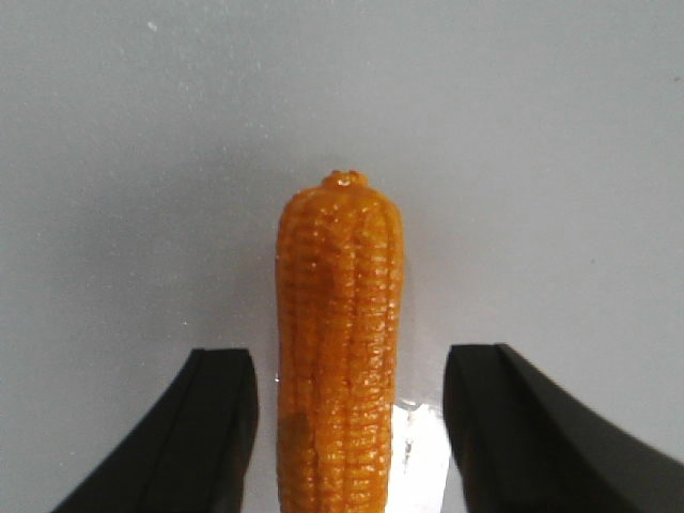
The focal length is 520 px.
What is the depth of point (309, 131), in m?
0.21
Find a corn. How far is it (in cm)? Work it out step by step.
Position in the image: (340, 245)
Edge pixels: (280, 341), (395, 341)
Span in the image = 395 - 280 = 115 px
True span ≈ 3.8 cm
Distance = focal length * true span / span in the image = 520 * 3.8 / 115 = 17.2 cm
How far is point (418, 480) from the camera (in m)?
0.21
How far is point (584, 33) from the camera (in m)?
0.22
